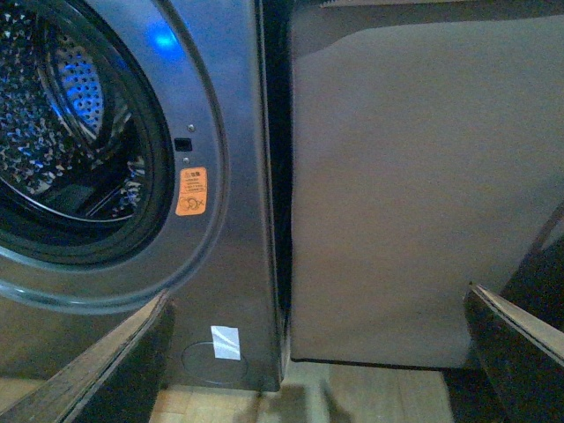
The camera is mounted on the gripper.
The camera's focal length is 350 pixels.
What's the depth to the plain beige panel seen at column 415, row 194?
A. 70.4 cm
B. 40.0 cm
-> B
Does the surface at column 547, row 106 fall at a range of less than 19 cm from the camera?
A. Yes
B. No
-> B
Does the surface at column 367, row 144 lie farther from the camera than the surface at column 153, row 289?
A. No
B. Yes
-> A
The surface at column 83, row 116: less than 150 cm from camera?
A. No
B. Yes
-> B
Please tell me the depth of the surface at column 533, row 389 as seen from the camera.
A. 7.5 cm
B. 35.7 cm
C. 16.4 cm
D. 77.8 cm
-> A
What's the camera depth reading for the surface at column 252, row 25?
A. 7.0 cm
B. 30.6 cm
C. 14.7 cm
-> B
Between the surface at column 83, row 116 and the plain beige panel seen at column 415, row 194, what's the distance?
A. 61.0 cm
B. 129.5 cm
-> A
